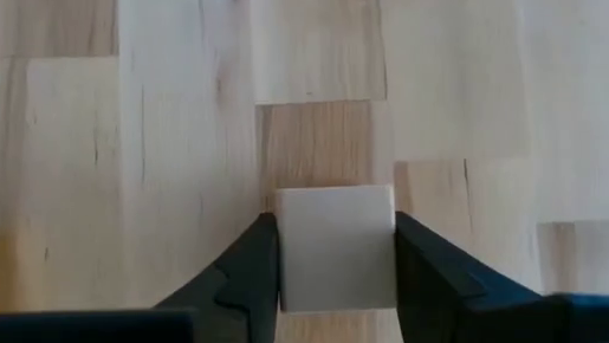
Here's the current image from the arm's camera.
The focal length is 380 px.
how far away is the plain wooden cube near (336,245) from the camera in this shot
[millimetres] 96 millimetres
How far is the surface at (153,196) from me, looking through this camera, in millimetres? 121 millimetres
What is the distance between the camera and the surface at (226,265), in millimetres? 74 millimetres
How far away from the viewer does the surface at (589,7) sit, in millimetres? 134 millimetres
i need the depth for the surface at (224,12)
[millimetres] 126 millimetres
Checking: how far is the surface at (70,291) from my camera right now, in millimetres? 118 millimetres
